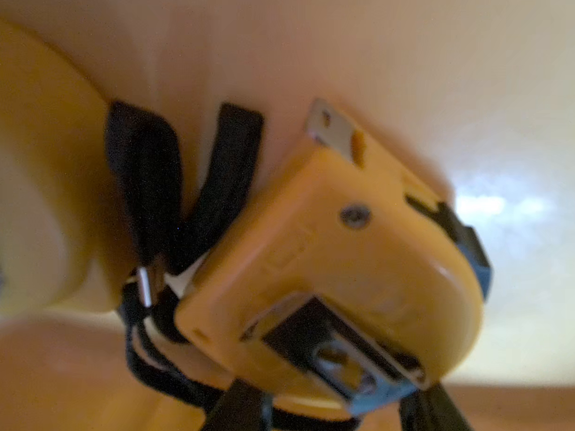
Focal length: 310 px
Point (374, 66): less than 9 centimetres from camera? (yes/no)
yes

Determine the distance from point (374, 66) to point (207, 151).
4.4 centimetres

distance from camera to point (297, 136)?
7.2 centimetres

What's the spatial distance between point (43, 167) and point (5, 140)?
0.7 centimetres

Let me know the depth of point (361, 128).
6.8 centimetres

More than 10 centimetres between the camera and point (5, 140)? (yes/no)
no

Length of the straight line joining point (361, 128) and point (38, 31)?
7.1 centimetres

distance from camera to point (38, 31)?
7.0 centimetres

